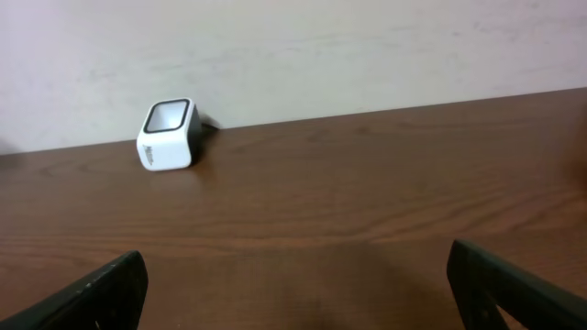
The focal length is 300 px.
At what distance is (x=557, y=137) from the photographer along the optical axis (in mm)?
448

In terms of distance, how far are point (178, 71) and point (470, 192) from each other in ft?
1.716

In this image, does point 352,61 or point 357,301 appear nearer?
point 357,301

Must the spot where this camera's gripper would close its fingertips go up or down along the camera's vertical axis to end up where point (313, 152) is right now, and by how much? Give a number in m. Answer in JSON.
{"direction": "up", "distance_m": 0.054}

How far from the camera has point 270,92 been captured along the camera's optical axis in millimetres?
591

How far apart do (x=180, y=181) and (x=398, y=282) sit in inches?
13.75

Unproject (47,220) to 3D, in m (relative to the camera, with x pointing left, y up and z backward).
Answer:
(0.355, -0.083, -0.429)

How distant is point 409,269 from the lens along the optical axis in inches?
11.15

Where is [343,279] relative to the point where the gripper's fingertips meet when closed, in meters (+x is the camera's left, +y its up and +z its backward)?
(-0.051, -0.076, -0.190)

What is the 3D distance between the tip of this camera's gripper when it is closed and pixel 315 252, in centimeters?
23.1

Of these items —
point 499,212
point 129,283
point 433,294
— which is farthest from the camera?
point 499,212

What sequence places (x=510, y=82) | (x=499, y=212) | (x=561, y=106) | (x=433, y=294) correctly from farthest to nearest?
1. (x=510, y=82)
2. (x=561, y=106)
3. (x=499, y=212)
4. (x=433, y=294)

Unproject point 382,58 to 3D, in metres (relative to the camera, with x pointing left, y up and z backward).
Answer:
(-0.172, 0.199, -0.559)

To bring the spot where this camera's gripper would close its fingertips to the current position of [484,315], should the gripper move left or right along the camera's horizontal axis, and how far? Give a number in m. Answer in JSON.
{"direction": "right", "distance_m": 0.053}

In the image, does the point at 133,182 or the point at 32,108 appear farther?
the point at 32,108

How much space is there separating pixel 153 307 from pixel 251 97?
417mm

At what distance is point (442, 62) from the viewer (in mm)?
563

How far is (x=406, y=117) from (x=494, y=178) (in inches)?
8.68

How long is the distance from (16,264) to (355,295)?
0.400m

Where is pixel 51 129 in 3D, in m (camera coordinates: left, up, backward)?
(0.515, 0.074, -0.635)

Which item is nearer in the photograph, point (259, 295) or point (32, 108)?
point (259, 295)

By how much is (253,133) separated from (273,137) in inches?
1.93

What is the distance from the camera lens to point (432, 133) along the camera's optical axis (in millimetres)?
507

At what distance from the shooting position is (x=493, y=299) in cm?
7.3

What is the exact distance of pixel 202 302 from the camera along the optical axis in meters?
0.281

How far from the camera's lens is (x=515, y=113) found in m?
0.535

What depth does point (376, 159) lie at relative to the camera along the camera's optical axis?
1.510ft
